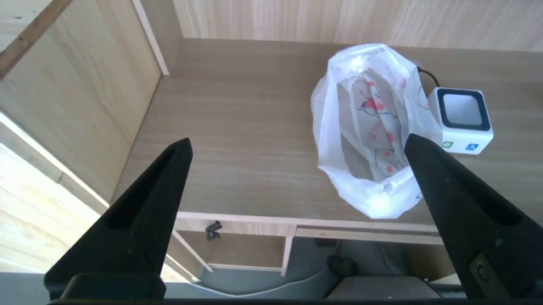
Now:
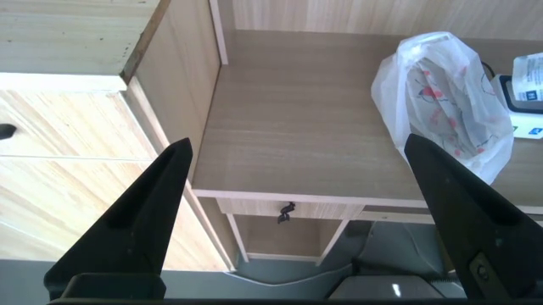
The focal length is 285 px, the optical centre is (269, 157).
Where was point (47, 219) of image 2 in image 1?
out of view
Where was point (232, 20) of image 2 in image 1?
[177, 29]
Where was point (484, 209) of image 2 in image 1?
on the gripper
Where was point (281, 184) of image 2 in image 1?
[202, 202]
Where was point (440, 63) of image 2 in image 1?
[382, 74]
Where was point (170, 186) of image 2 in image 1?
on the gripper
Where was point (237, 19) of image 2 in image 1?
[183, 27]
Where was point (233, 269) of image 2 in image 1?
[196, 280]
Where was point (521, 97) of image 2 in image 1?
[455, 111]
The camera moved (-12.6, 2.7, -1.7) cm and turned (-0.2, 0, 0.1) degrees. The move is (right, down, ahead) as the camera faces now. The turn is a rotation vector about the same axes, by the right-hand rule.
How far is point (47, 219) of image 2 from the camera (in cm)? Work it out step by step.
In image 1: out of view, so can't triangulate
Depth by eye ≈ 59.3 cm
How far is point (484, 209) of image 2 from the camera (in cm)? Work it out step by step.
In image 1: it moves with the camera, so can't triangulate
Depth by eye ≈ 8.3 cm
